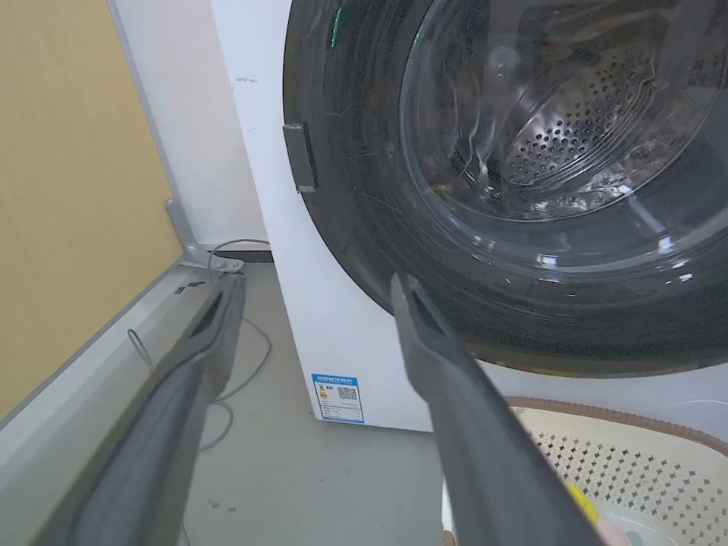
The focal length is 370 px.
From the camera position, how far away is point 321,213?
36.0cm

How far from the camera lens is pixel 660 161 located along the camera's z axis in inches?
14.05

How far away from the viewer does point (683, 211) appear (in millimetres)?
356

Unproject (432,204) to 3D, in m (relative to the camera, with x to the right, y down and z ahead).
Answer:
(0.070, -0.071, 0.392)

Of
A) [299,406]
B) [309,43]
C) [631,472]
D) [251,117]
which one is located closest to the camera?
[309,43]

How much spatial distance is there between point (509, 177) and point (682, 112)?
0.484 ft

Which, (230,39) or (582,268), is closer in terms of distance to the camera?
(230,39)

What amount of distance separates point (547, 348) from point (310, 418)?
1.389ft

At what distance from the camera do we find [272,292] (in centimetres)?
99.2

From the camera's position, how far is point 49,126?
64.5 cm

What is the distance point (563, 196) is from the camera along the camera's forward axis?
391mm

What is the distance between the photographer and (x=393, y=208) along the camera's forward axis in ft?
1.206

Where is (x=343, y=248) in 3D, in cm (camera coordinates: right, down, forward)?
(-2.1, -2.5, 37.7)

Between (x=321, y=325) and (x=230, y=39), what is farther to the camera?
(x=321, y=325)

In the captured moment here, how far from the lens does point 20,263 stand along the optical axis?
0.613m

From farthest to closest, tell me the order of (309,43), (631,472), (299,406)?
(299,406), (631,472), (309,43)

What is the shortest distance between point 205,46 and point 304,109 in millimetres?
706

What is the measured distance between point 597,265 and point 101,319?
945 mm

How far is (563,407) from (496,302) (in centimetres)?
18.2

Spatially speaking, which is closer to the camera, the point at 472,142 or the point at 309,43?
the point at 309,43

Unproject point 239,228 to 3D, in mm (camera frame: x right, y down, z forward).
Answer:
(-375, -133, 1084)

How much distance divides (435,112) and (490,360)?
264 mm

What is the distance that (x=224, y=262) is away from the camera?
1.058m
